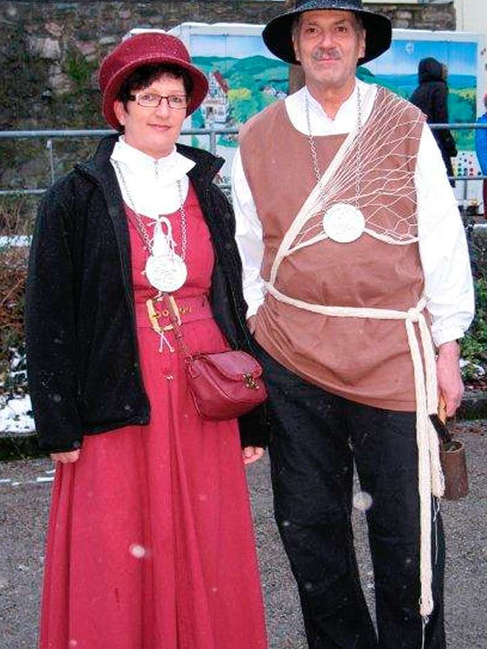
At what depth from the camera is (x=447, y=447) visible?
2.75 meters

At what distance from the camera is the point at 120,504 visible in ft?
8.68

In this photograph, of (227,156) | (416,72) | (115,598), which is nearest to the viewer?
(115,598)

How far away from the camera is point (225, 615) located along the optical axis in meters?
2.78

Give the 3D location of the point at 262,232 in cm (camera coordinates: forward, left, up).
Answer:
(290, -6, 28)

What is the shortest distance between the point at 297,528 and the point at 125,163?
1168mm

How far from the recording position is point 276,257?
280 cm

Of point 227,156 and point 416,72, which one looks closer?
point 227,156

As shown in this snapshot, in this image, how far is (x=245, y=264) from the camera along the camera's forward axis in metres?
2.96

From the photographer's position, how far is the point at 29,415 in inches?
242

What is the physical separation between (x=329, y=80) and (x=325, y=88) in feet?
0.09

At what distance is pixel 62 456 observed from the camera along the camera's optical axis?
2664 millimetres

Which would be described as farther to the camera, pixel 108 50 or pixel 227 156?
pixel 108 50

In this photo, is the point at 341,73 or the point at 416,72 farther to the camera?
the point at 416,72

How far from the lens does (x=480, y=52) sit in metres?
13.5

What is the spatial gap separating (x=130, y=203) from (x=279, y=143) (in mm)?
467

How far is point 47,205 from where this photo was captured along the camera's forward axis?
105 inches

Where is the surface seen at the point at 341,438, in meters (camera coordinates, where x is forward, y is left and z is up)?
(2.85, -0.29, -0.33)

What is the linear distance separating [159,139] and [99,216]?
0.91 feet

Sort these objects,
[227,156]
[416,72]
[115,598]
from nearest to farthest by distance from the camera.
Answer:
[115,598]
[227,156]
[416,72]

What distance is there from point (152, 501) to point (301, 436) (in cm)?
47

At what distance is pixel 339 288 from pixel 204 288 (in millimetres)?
410

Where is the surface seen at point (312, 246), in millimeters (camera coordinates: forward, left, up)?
(2718, -193, 218)
